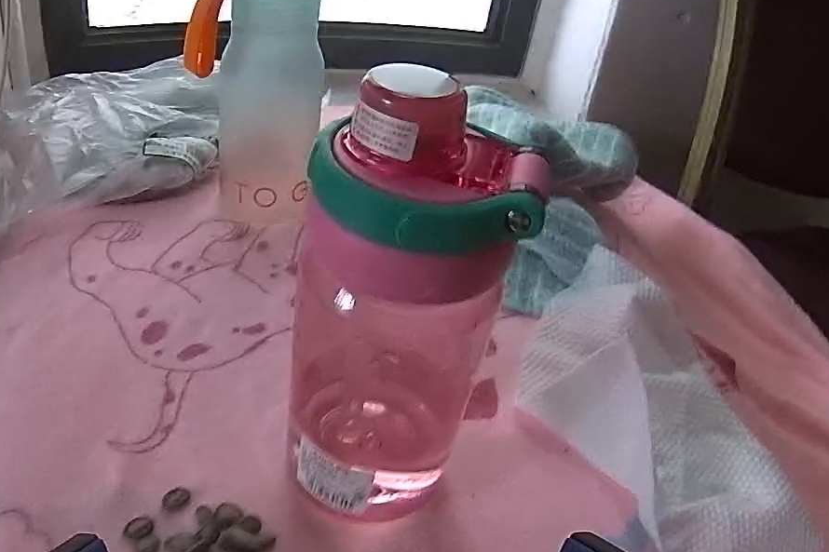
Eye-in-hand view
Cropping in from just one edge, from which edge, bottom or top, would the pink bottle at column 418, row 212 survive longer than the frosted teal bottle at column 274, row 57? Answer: top
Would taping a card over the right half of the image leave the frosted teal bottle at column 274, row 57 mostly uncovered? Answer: yes
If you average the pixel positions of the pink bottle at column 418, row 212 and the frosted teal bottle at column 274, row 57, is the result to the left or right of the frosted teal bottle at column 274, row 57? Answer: right
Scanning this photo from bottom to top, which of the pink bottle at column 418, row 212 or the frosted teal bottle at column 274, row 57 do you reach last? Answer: the frosted teal bottle
